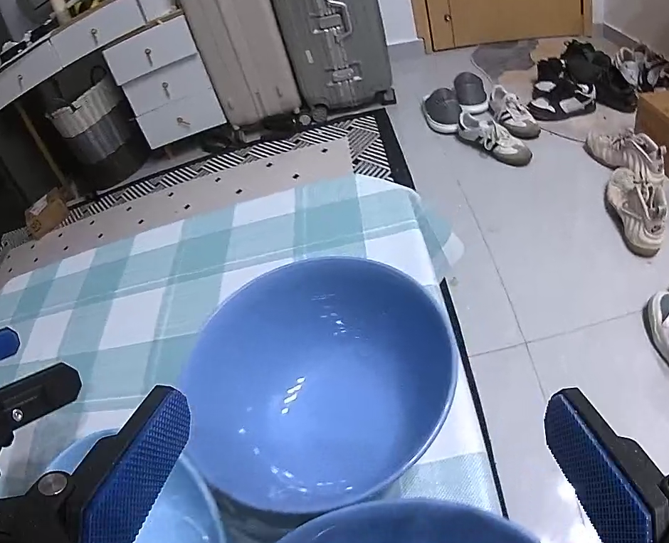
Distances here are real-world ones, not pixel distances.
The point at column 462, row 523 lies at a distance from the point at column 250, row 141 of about 1.88 meters.
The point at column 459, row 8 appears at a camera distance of 2.02 meters.
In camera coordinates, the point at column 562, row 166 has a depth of 1.26 meters.
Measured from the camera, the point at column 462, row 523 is 0.19 meters away.
